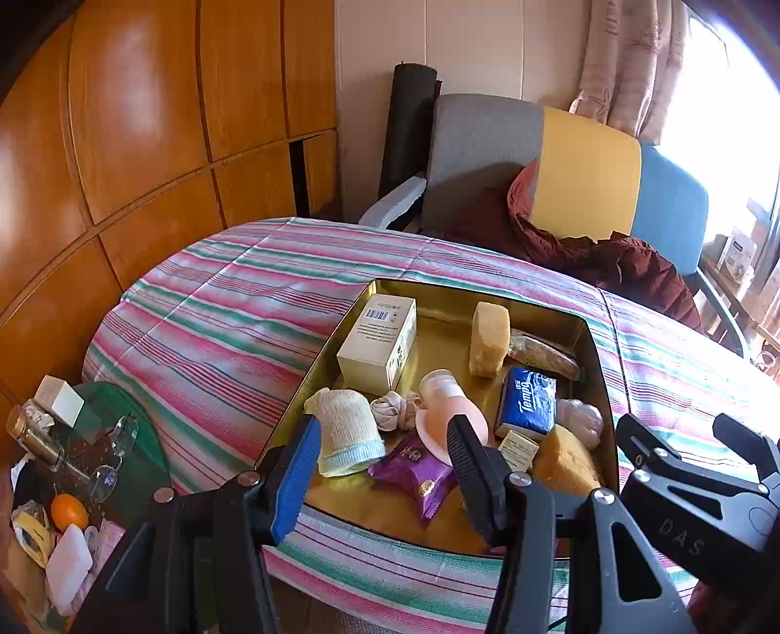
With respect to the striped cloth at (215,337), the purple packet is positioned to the right in the frame.
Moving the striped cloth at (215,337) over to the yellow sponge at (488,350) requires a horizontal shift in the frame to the right.
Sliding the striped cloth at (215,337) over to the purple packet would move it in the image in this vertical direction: down.
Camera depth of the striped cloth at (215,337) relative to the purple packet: farther.
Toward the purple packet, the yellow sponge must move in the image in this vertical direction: down.
